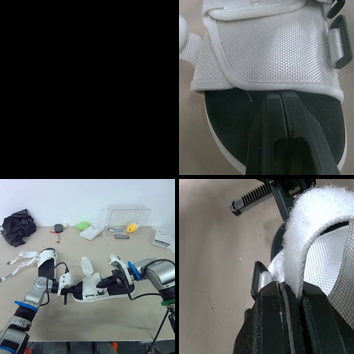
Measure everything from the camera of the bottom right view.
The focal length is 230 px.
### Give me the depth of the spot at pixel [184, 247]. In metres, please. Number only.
0.292

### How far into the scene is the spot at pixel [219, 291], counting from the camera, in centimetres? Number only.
24.1

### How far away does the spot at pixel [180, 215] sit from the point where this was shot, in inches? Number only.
12.7

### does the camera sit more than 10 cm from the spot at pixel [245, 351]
no

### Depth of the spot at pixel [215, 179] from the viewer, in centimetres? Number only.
32.3

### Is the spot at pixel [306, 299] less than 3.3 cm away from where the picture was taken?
no

